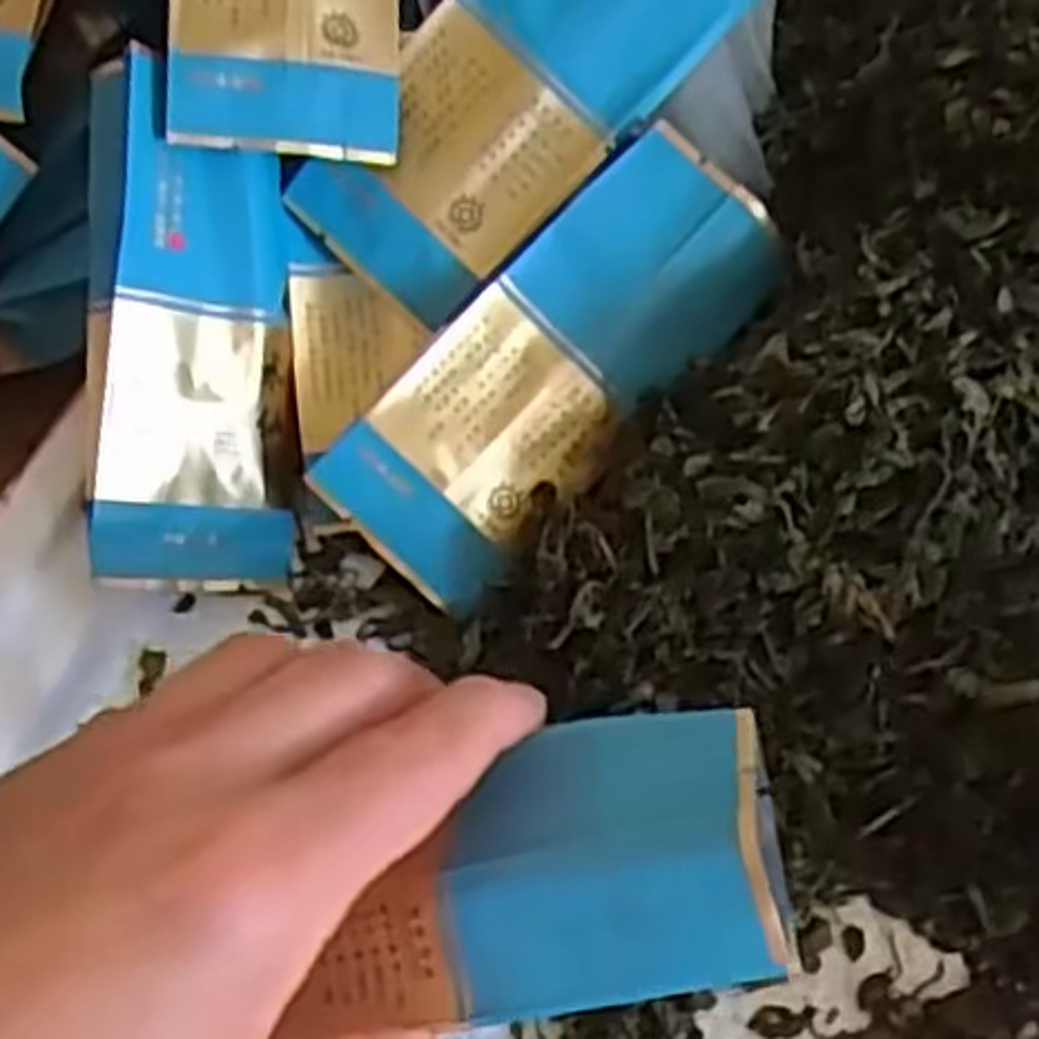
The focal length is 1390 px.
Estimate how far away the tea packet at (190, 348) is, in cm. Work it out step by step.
Edges: (150, 49), (160, 581)
Real size ≈ 13.1 cm
Size in the image = √((160 - 150)² + (581 - 49)²) = 532 px
Depth = focal length × real size / size in the image = 1390 × 13.1 / 532 = 34.2 cm
